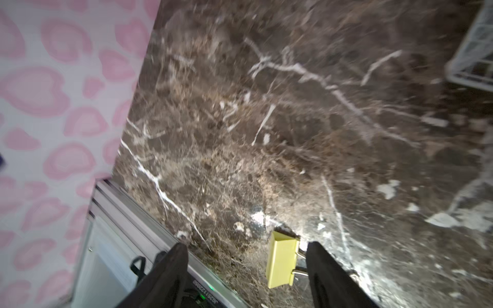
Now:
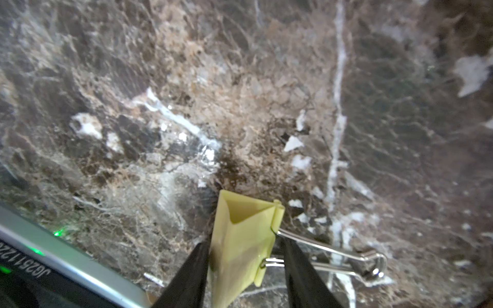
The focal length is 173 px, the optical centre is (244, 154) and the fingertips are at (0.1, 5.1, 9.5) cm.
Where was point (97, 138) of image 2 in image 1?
[242, 231]
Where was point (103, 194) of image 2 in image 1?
[243, 256]
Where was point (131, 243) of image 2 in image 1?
[255, 283]
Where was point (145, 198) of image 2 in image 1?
[261, 257]
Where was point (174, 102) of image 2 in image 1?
[270, 214]
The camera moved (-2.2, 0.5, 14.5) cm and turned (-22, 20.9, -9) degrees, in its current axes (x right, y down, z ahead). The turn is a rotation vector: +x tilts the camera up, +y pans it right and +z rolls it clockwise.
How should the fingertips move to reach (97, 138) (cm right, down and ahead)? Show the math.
Same point in image 1: (242, 231)
Lens distortion: small
Corrected for the turn = (242, 231) rotated by (22, -20.9, 9) degrees = (171, 156)
Shift in x = 171 - 97 = 74 px
Pixels from centre = 171 - 244 = -73 px
Depth = (focal length * move right - pixels from centre * move ahead) / shift = (173 * (-2.2) - (-73) * 14.5) / 74 = (-380.6 - (-1058.5)) / 74 = 677.9 / 74 = 9.2 cm
Right of the camera = (x - centre x) * depth / focal length = (97 - 244) * 9.2 / 173 = -7.8 cm
Down from the camera = (y - centre y) * depth / focal length = (138 - 154) * 9.2 / 173 = -0.9 cm
From the fingertips = (right, down, depth) - fingertips = (-7.8, -0.9, 9.2) - (0.1, 5.1, 9.5) = (-7.9, -6.0, -0.3) cm
Between the fingers? no
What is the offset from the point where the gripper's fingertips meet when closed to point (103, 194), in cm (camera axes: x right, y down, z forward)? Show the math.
Same point in image 1: (243, 256)
Lens distortion: small
Corrected for the turn = (243, 256) rotated by (22, -20.9, 9) degrees = (170, 178)
Shift in x = 170 - 103 = 67 px
Pixels from centre = 170 - 244 = -74 px
Depth = (focal length * move right - pixels from centre * move ahead) / shift = (173 * (-2.2) - (-74) * 14.5) / 67 = (-380.6 - (-1073)) / 67 = 692.4 / 67 = 10.3 cm
Right of the camera ~ -8.5 cm
Down from the camera ~ 2.2 cm
From the fingertips = (right, down, depth) - fingertips = (-8.5, 2.2, 10.3) - (0.1, 5.1, 9.5) = (-8.6, -2.9, 0.8) cm
Between the fingers? no
